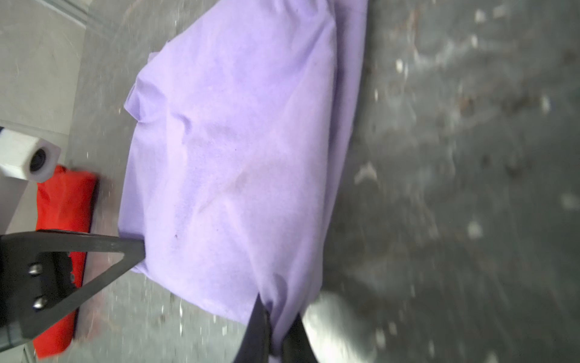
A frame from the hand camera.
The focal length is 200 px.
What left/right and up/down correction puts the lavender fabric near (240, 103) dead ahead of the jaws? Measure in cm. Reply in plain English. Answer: Move 2.2 centimeters left and 7.0 centimeters up to align with the lavender fabric near (240, 103).
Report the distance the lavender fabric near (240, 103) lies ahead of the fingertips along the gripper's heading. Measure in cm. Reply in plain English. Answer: Roughly 7.6 centimeters ahead of the tips.
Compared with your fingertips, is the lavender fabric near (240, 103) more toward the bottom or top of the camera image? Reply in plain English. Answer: The lavender fabric near (240, 103) is nearer the top of the camera image than the fingertips.
